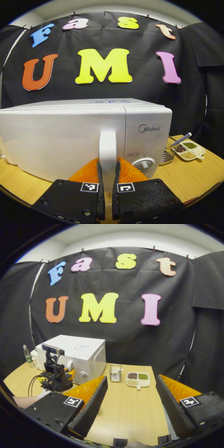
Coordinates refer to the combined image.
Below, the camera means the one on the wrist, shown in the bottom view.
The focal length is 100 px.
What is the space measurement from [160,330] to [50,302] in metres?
1.213

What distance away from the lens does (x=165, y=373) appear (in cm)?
88.1

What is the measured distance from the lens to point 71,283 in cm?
83.9

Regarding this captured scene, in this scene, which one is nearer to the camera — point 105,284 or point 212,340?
point 212,340

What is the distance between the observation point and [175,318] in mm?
727

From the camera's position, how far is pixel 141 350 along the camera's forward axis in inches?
34.37

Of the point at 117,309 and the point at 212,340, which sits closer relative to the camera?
the point at 212,340

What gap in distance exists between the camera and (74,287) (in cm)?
85.5

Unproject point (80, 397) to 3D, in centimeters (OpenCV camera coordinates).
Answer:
(-3.8, 7.3, 8.4)

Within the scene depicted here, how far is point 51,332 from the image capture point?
99.5 centimetres

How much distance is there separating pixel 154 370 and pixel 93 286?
1126mm

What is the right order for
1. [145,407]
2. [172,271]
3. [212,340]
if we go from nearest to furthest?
1. [145,407]
2. [212,340]
3. [172,271]

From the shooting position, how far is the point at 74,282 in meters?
0.838

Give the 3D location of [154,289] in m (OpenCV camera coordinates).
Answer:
(0.344, -0.465, 0.717)

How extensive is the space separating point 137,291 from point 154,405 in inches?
37.41

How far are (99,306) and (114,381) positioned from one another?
72.1cm

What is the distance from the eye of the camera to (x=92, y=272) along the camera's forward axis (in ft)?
2.591
